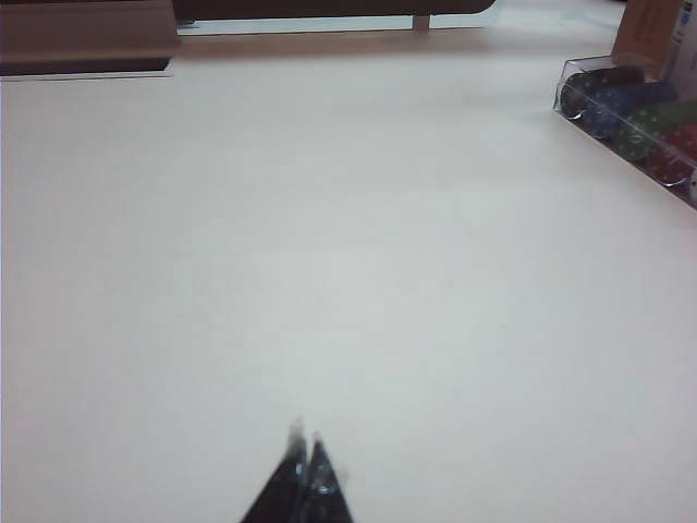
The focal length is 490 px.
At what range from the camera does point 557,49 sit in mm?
633

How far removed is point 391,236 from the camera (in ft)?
1.072

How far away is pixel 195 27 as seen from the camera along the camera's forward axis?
708mm

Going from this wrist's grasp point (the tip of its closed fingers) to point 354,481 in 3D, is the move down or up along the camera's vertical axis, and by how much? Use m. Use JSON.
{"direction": "down", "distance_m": 0.051}

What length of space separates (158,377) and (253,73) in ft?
1.407

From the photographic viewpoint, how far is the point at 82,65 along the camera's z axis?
1.954ft

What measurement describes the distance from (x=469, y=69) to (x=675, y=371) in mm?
437

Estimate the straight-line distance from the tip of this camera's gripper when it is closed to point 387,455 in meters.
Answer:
0.123

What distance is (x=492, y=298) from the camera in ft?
0.921

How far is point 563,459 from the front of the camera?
0.676ft

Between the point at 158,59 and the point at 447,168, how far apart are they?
0.419 meters

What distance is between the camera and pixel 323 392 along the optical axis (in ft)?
0.760

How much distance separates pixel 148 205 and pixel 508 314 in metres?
0.257

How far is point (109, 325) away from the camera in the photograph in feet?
0.872

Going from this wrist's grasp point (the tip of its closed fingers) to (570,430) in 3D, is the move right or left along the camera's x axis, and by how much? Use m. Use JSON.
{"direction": "right", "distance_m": 0.102}

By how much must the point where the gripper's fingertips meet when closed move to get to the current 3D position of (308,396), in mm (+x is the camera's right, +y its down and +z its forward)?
(-12, 26, 135)

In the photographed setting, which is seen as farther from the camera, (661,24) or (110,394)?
(661,24)

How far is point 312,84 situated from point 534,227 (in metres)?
0.317

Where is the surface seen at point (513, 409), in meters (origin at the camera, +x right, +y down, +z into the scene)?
(0.072, 0.067, 0.225)

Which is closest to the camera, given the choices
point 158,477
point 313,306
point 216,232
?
point 158,477

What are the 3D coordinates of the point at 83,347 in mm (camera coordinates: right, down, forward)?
(-139, 44, 254)

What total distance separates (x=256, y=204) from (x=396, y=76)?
28.7 centimetres

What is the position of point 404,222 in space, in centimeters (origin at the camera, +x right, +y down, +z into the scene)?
(3.4, -2.5, 33.9)

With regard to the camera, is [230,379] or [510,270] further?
[510,270]

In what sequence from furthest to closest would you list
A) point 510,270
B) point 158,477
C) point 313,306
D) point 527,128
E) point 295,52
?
point 295,52 → point 527,128 → point 510,270 → point 313,306 → point 158,477

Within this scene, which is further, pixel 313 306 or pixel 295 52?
pixel 295 52

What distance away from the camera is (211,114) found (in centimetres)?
48.0
